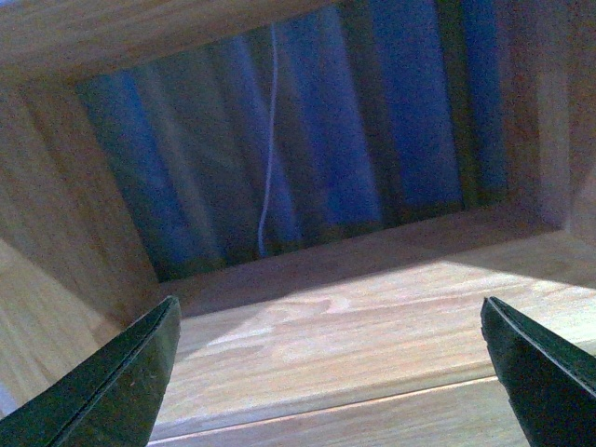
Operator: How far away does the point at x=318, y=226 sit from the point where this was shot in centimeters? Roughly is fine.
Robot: I'd say 68 centimeters.
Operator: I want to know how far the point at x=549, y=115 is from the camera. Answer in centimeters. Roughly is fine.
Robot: It's roughly 41 centimeters from the lens.
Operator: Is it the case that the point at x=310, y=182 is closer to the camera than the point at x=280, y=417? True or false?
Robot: false
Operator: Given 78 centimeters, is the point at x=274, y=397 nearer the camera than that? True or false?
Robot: true
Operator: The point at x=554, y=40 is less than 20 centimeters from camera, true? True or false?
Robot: false
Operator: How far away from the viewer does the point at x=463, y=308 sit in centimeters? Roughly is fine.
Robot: Somewhere near 35 centimeters.
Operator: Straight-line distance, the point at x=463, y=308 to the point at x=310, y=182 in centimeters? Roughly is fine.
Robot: That's roughly 36 centimeters.
